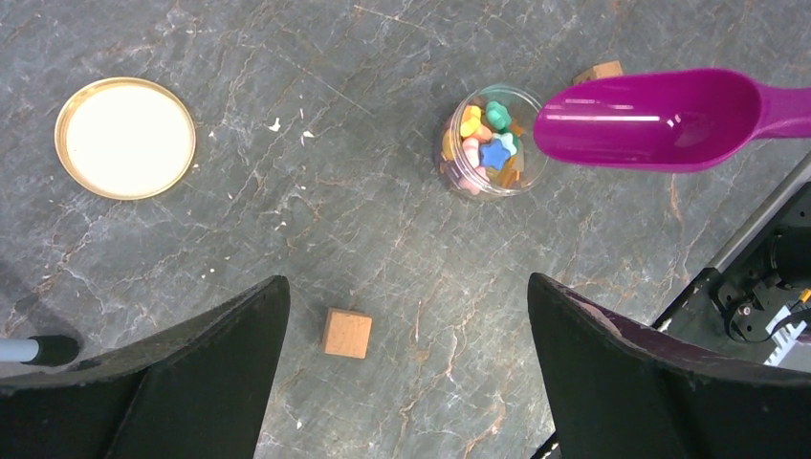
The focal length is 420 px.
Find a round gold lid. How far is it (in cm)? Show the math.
Pixel: (125, 124)
Endpoints: (124, 77), (124, 199)
Size in pixels = 199 - 77 = 122 px
True size ≈ 8.6 cm
Distance = focal length × true size / size in pixels = 420 × 8.6 / 122 = 29.6 cm
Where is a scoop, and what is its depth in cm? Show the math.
Pixel: (668, 121)
Endpoints: (668, 71), (678, 172)
Size in pixels = √((678 - 668)² + (172 - 71)²) = 101 px
True size ≈ 6.1 cm
Distance = focal length × true size / size in pixels = 420 × 6.1 / 101 = 25.4 cm
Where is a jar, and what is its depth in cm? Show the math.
Pixel: (485, 179)
Endpoints: (483, 89), (495, 198)
Size in pixels = √((495 - 483)² + (198 - 89)²) = 110 px
True size ≈ 8.3 cm
Distance = focal length × true size / size in pixels = 420 × 8.3 / 110 = 31.7 cm
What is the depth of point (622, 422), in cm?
8.2
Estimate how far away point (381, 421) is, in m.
0.326
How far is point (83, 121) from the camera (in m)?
0.282
